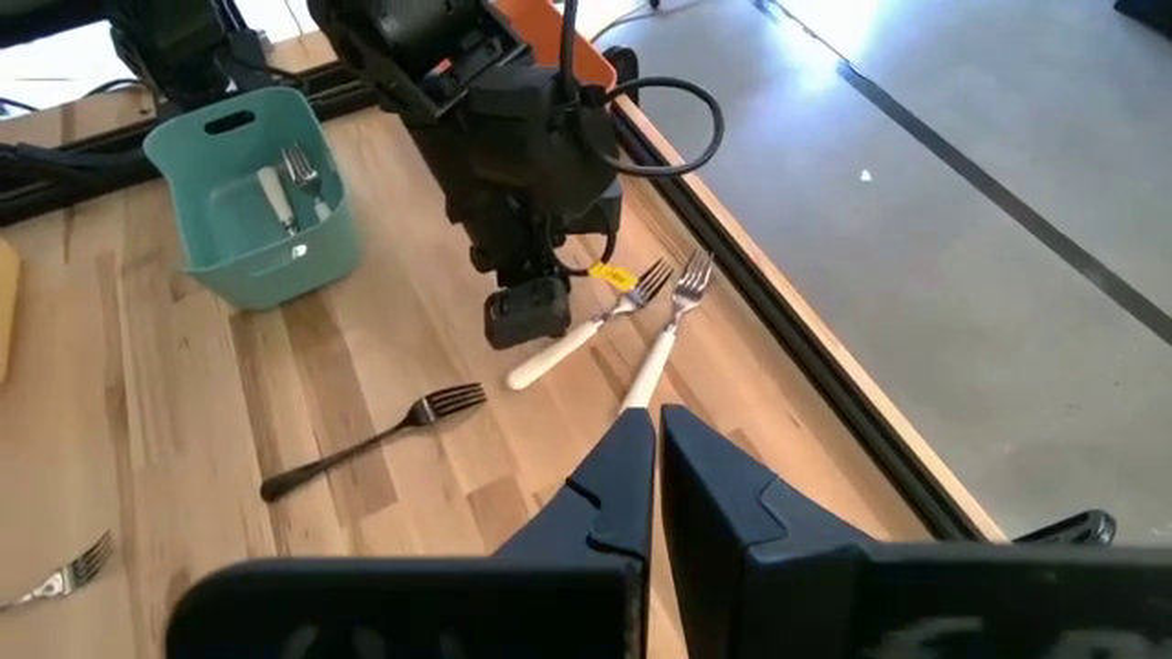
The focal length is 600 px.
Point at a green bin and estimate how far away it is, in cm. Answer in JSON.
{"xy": [262, 266], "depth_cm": 47.3}
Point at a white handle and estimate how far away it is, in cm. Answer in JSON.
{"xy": [522, 376], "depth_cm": 47.2}
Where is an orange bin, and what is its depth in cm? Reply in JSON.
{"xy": [542, 33], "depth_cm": 64.6}
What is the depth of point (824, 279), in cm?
157.6
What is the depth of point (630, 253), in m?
0.544
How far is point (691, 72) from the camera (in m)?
2.053
